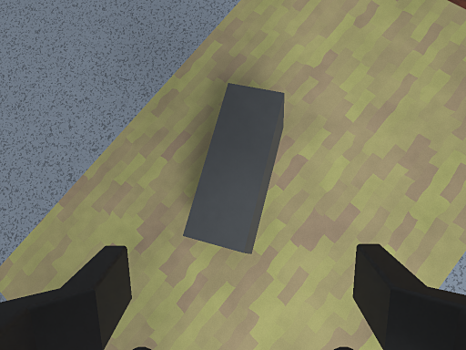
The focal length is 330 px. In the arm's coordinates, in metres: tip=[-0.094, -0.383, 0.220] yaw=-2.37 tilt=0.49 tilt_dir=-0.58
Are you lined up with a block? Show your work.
Block: pixel (238, 169)
Where the gripper would land: (266, 263)
Offset right in the image ~ -0.018 m
Offset up in the image ~ 0.078 m
Image right, in the arm's axes = (cos(yaw), sin(yaw)) = (cos(-2.37), sin(-2.37)) = (-0.717, -0.697)
Image up, in the arm's axes = (-sin(yaw), cos(yaw)) = (0.697, -0.717)
Move = offset right * image right + offset up * image up = -0.018 * (-0.717, -0.697) + 0.078 * (0.697, -0.717) = (0.067, -0.043) m
Goal = tip + move = (-0.094, -0.383) + (0.067, -0.043) = (-0.027, -0.426) m
Length of the move = sqrt(0.067**2 + (-0.043)**2) = 0.080 m
Lined up (within 0.02 m)? 0.080 >= 0.02, so no
